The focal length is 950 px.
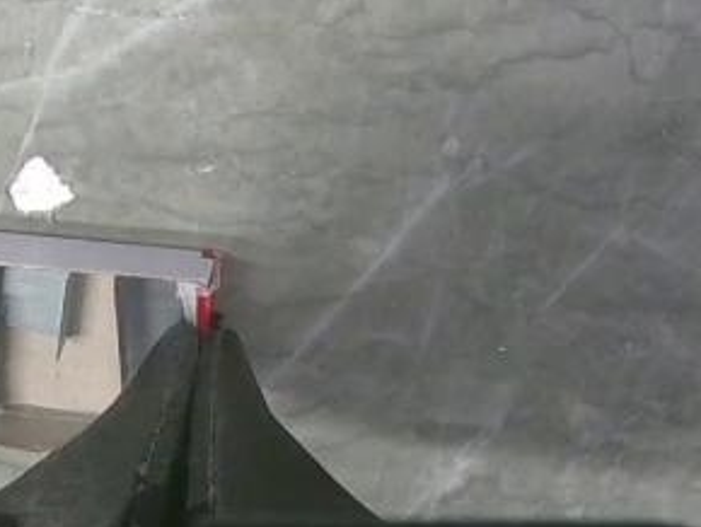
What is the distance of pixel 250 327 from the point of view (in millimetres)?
148

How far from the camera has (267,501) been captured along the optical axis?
8.1 cm

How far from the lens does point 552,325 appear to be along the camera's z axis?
14.5cm

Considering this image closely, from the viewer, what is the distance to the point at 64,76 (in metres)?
0.124

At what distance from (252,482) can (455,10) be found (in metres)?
0.064

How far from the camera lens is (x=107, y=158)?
131mm

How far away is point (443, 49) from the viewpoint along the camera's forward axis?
0.121 m

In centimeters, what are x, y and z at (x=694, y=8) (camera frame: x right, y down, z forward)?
(4.1, -3.0, 11.7)

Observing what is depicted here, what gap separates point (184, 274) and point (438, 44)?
48 mm

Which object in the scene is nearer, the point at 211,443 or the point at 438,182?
the point at 211,443

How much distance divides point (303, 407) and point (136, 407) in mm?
55

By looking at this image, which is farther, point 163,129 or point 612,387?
point 612,387

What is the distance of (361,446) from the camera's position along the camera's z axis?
162 millimetres

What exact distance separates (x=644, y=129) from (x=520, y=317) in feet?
0.110

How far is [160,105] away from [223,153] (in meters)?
0.011

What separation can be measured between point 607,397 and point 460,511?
0.113ft

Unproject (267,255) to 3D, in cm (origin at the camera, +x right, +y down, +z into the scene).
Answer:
(-1.2, -0.1, 14.0)

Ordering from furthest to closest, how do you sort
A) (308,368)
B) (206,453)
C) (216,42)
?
(308,368)
(216,42)
(206,453)

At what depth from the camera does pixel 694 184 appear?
0.131 m

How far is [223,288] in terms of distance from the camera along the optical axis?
5.66 inches

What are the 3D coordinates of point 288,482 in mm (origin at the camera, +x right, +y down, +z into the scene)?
(-6, 20, 86)

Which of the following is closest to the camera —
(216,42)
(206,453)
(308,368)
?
(206,453)
